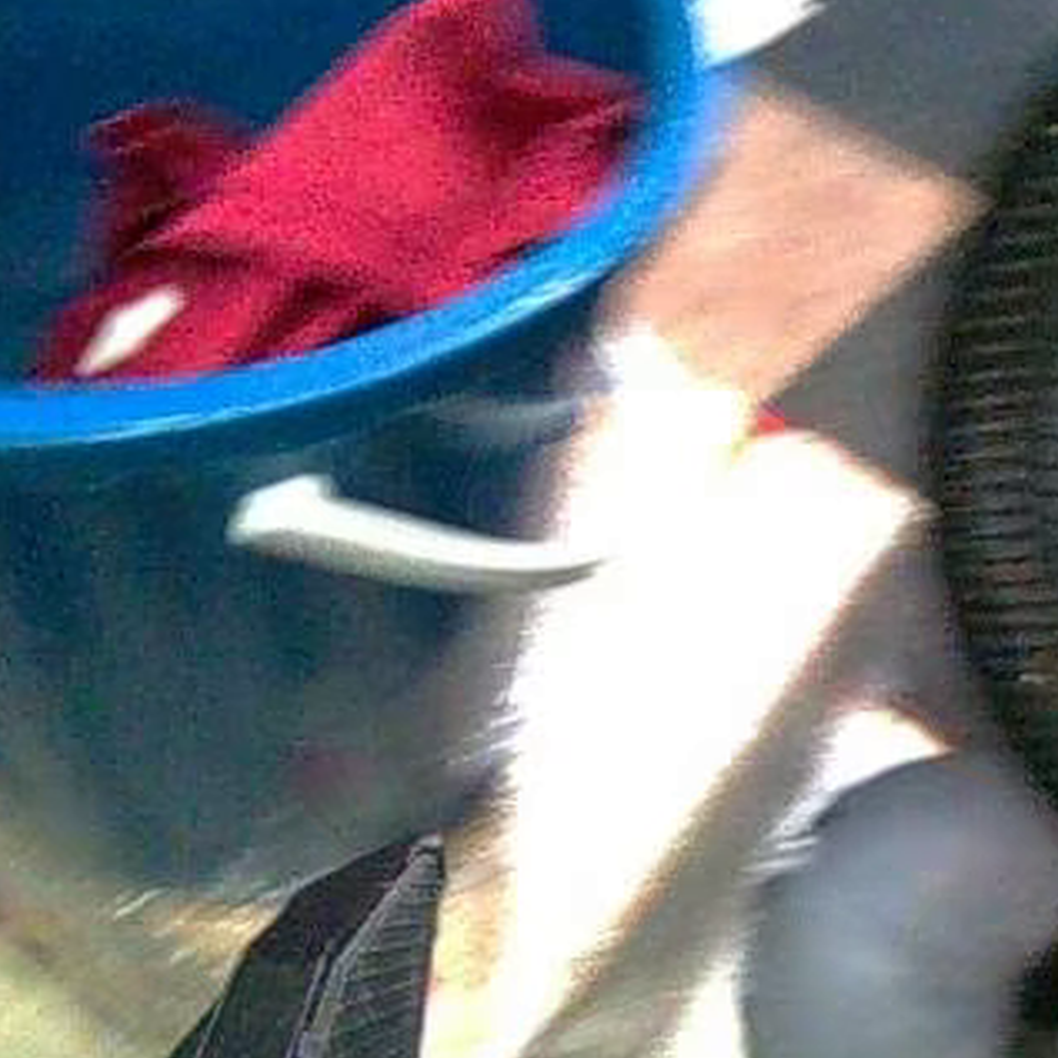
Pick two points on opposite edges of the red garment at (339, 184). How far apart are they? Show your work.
Physical size ≈ 16.5 cm
Edges: (99, 280), (617, 74)
Size in the image = √((617 - 99)² + (280 - 74)²) = 557 px
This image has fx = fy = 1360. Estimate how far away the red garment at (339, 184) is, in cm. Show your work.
Depth = focal length × physical size / size in the image = 1360 × 16.5 / 557 = 40.3 cm
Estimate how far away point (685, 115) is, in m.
0.34
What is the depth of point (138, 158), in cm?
39.1
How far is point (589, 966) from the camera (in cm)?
53.4
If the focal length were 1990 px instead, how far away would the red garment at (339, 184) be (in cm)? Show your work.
Depth = focal length × physical size / size in the image = 1990 × 16.5 / 557 = 58.9 cm
